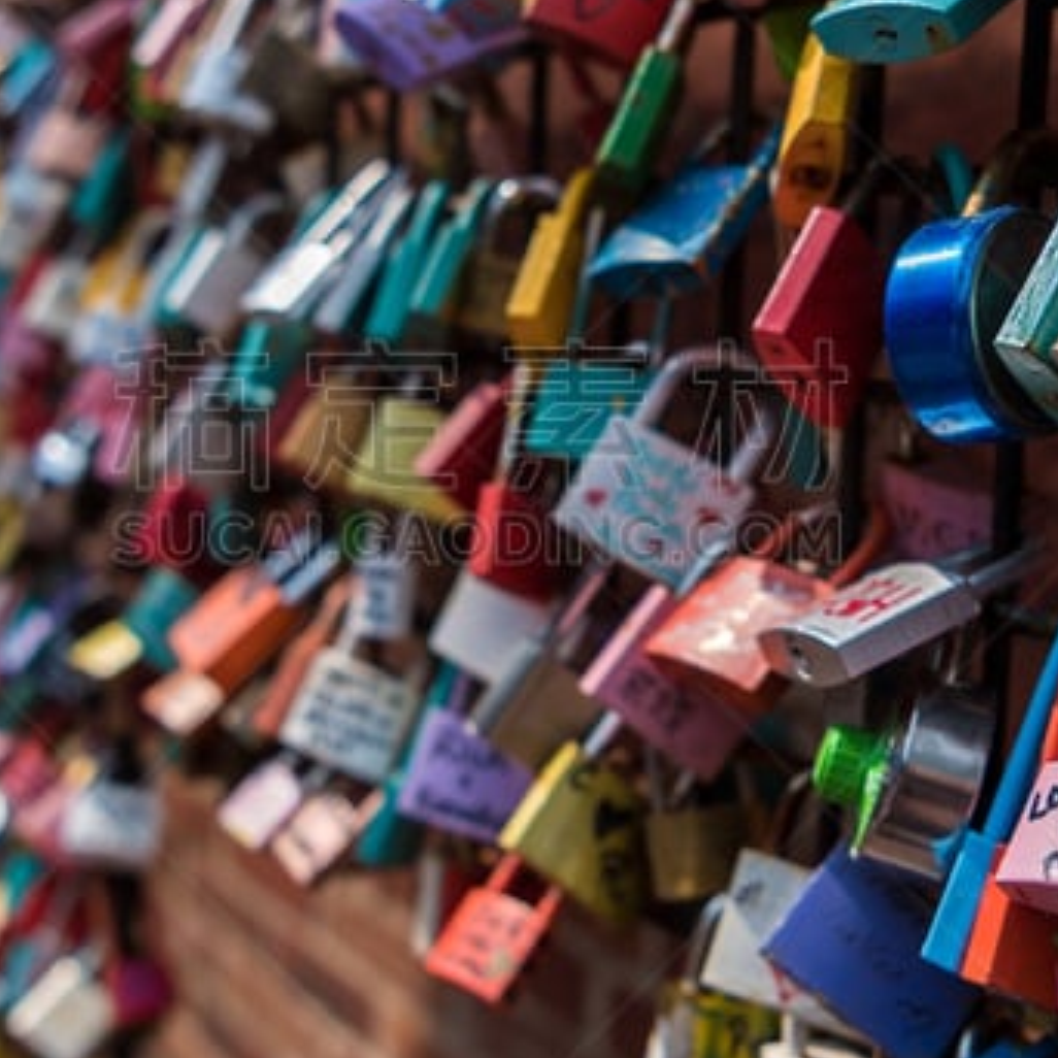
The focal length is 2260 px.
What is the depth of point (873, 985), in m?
0.434
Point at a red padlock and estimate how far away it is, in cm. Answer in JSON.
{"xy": [824, 320], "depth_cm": 44.5}
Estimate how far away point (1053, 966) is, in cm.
39.4
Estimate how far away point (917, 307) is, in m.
0.401
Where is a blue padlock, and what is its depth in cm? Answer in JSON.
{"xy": [1003, 805], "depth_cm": 40.1}
